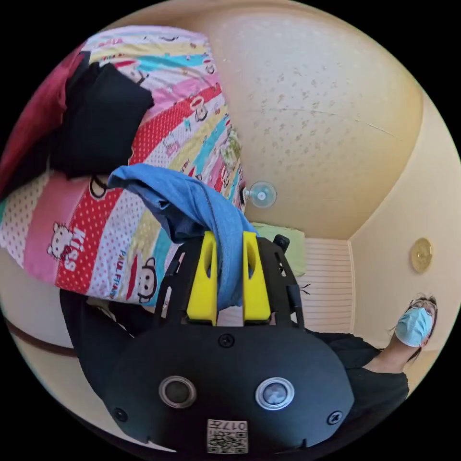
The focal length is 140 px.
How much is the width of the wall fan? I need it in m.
0.33

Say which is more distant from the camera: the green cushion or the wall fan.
green cushion

